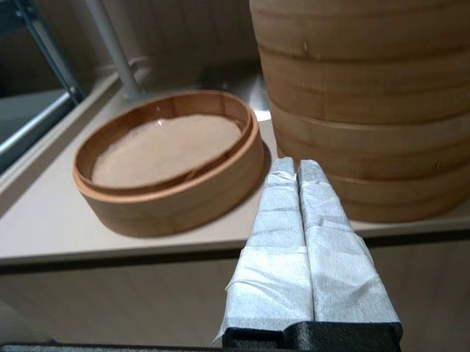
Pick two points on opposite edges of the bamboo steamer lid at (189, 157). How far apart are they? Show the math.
Physical size: about 23.3 cm
Edge pixels: (85, 199), (258, 130)
Size in the image = sqrt((258 - 85)^2 + (199 - 130)^2) = 186 px
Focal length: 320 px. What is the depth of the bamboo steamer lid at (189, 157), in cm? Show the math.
Distance = focal length * physical size / size in the image = 320 * 23.3 / 186 = 40.1 cm
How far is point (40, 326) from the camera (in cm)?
54.2
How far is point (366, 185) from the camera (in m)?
0.337
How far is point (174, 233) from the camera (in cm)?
39.8
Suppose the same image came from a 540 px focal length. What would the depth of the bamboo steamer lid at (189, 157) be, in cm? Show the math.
Distance = focal length * physical size / size in the image = 540 * 23.3 / 186 = 67.6 cm
